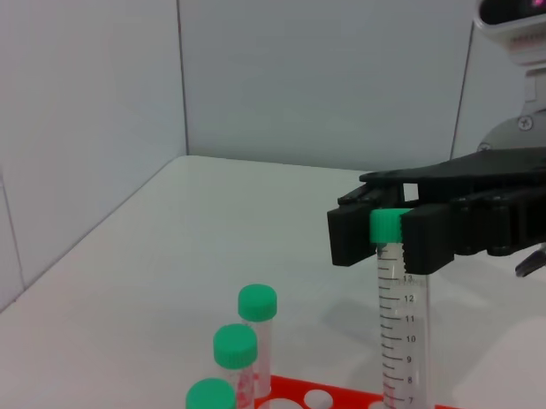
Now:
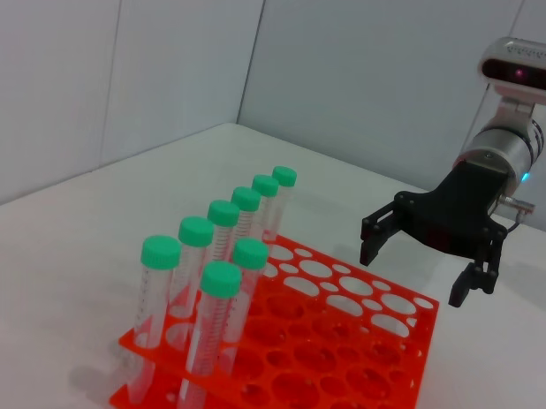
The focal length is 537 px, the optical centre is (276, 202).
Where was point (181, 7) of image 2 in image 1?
[66, 47]
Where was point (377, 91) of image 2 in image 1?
[345, 76]
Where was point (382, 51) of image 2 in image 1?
[340, 27]
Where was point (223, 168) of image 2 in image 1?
[184, 230]
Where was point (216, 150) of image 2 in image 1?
[170, 204]
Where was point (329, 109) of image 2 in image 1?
[293, 110]
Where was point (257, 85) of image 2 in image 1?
[198, 102]
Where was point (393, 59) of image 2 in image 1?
[355, 33]
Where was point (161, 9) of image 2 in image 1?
[36, 60]
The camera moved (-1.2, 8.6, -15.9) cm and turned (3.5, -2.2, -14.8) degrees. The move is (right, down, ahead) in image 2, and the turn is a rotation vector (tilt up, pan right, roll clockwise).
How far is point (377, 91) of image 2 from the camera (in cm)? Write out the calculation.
In image 1: (345, 76)
Lens distortion: small
Corrected for the turn = (345, 76) rotated by (-3.5, 2.2, 14.8) degrees = (391, 133)
Parallax in y = 133 - 91 = 42 px
Pixels from centre = 133 - 202 = -69 px
Depth = (focal length * move down - pixels from centre * move ahead) / parallax = (537 * 8.6 - (-69) * (-15.9)) / 42 = (4618.2 - 1097.1) / 42 = 3521.1 / 42 = 83.8 cm
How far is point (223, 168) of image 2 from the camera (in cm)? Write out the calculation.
In image 1: (184, 230)
Lens distortion: small
Corrected for the turn = (184, 230) rotated by (-3.5, 2.2, 14.8) degrees = (196, 241)
Parallax in y = 241 - 168 = 73 px
Pixels from centre = 241 - 202 = 39 px
Depth = (focal length * move down - pixels from centre * move ahead) / parallax = (537 * 8.6 - 39 * (-15.9)) / 73 = (4618.2 - (-620.1)) / 73 = 5238.3 / 73 = 71.8 cm
